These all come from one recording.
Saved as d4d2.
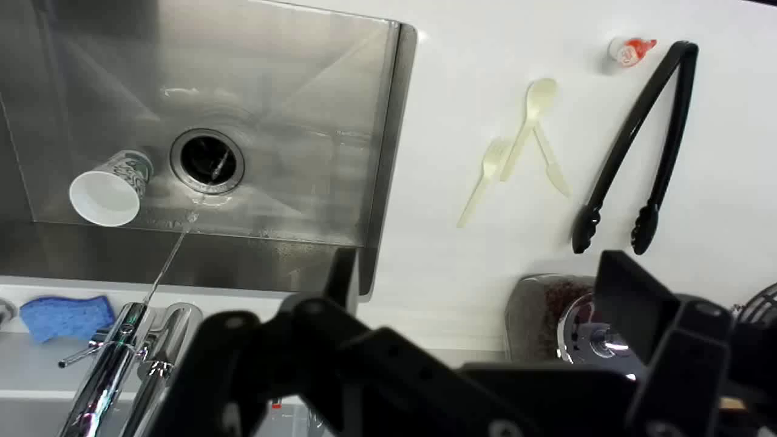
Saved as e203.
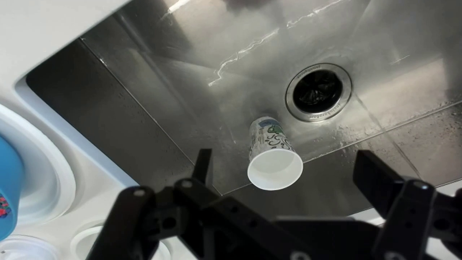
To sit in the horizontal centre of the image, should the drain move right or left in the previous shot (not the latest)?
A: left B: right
B
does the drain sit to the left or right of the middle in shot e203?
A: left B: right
B
